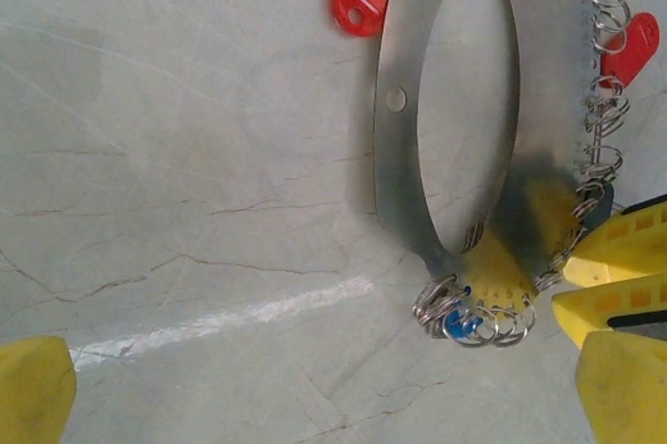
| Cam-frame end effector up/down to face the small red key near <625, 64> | up |
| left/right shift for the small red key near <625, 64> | 14.5 cm right |
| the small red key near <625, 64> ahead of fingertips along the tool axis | 16.7 cm |
